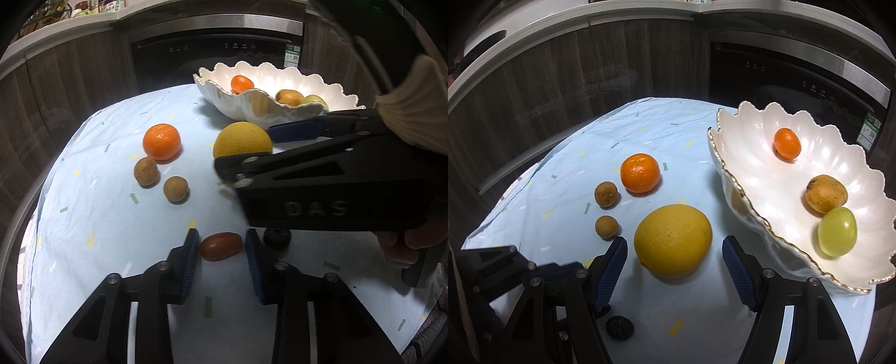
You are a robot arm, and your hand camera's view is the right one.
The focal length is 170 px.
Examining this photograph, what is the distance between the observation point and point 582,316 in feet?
0.153

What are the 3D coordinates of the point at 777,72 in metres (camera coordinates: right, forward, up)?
(0.278, 0.315, 0.324)

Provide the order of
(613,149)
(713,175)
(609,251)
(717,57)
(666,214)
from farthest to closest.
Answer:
(717,57)
(613,149)
(713,175)
(666,214)
(609,251)

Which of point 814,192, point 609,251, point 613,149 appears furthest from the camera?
point 613,149

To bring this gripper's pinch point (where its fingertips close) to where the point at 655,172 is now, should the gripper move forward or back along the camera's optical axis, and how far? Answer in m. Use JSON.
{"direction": "forward", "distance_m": 0.052}

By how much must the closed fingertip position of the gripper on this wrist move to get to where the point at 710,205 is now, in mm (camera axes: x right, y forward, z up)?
(36, 49, 24)

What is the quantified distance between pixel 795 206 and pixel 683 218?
14.0 cm

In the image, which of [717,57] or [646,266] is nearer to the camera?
[646,266]

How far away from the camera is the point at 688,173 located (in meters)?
0.210

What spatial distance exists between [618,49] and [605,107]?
0.648 feet

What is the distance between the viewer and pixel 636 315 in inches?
4.23

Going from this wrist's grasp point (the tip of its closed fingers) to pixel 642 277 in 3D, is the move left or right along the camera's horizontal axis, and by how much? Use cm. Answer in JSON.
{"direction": "left", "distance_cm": 2.8}

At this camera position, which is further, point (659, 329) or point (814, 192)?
point (814, 192)

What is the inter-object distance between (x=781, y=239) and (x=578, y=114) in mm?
572

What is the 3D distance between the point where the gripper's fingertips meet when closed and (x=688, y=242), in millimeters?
28

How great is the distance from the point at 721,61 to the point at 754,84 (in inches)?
6.08

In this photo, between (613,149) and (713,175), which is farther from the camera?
(613,149)

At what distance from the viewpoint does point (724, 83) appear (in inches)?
19.73

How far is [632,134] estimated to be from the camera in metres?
0.276

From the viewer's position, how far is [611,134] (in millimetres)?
280

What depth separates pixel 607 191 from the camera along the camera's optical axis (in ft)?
0.557

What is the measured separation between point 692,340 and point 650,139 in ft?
0.866

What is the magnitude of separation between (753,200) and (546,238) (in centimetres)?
22.9

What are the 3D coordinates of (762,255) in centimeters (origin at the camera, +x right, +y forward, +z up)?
(8.2, 13.7, -5.7)

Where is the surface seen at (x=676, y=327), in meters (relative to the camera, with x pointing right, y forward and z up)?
(0.001, 0.101, -0.101)

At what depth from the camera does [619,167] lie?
22.3 centimetres

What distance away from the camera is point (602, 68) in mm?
376
